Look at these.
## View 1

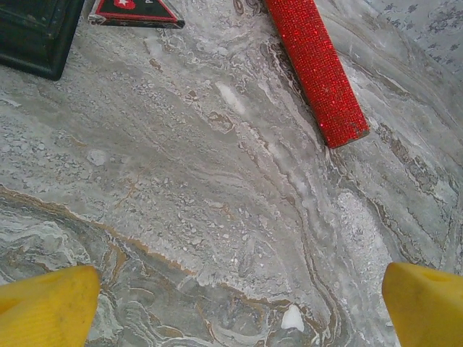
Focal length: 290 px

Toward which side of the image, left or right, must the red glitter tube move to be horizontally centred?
left
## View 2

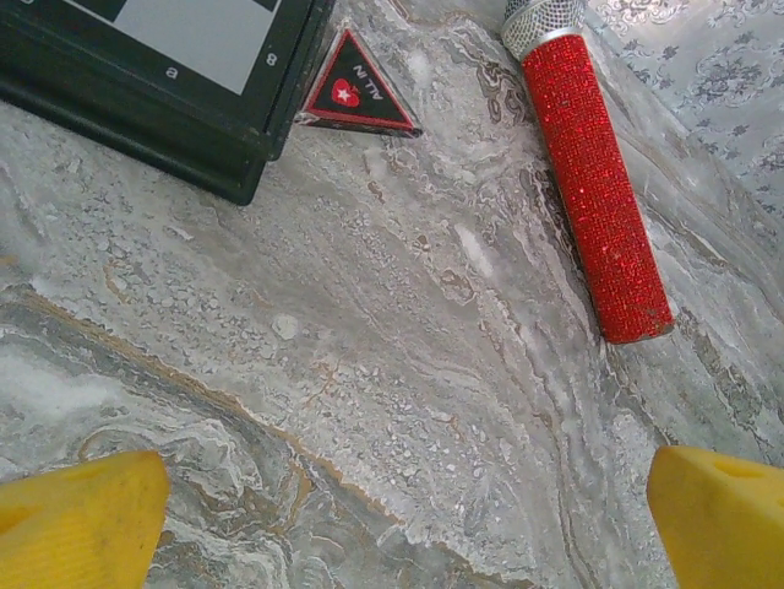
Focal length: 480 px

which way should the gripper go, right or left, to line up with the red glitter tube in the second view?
right
